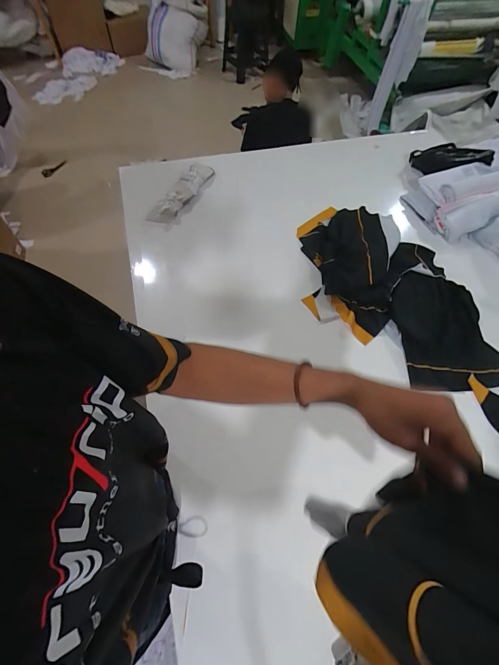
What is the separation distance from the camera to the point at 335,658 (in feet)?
1.639

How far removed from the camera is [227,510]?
23.87 inches

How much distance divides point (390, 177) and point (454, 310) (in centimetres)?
59.9

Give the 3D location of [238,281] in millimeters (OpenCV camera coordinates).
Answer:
(-30, -140, 891)

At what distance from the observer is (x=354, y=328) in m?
0.805

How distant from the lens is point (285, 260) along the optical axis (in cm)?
91.0

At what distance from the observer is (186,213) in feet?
3.147

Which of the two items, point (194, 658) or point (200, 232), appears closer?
point (194, 658)

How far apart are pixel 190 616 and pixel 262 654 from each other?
0.419 ft

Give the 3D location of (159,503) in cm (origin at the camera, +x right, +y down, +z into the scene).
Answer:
(-11.8, 22.5, 42.4)

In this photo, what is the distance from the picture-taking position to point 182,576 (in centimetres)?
48.2

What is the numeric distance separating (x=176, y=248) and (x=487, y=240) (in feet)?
2.891

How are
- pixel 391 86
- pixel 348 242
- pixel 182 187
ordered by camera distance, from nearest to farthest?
pixel 348 242, pixel 182 187, pixel 391 86

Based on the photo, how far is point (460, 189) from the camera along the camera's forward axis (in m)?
0.934

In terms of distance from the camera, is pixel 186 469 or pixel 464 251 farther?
pixel 464 251

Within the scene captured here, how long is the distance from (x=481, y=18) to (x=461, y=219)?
1.984m

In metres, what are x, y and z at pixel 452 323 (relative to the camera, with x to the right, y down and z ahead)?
(0.482, -0.022, 0.764)

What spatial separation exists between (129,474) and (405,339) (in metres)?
0.681

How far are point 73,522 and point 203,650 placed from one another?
17.73 inches

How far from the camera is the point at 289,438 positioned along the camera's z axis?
26.26 inches

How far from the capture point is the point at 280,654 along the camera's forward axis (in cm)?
51.5

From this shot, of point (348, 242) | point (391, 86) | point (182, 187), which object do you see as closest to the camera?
point (348, 242)

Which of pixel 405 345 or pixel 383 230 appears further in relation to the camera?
pixel 383 230
